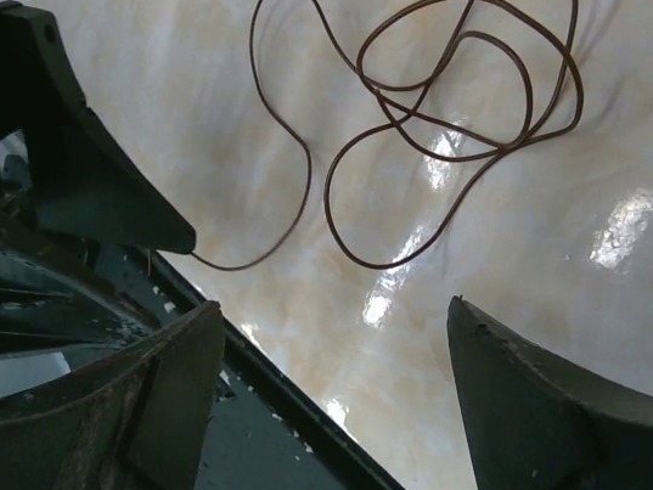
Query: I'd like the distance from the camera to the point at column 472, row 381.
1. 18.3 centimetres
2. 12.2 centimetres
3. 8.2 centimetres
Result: 2.
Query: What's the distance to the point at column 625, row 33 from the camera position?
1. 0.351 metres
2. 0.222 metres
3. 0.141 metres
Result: 3.
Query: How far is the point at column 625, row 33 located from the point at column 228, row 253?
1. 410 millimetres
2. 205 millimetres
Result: 2.
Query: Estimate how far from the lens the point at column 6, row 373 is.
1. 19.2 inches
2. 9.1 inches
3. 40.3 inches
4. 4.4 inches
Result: 1.
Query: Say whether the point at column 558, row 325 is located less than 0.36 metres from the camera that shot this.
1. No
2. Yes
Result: 2.
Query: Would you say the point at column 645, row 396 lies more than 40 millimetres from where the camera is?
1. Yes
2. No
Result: 1.
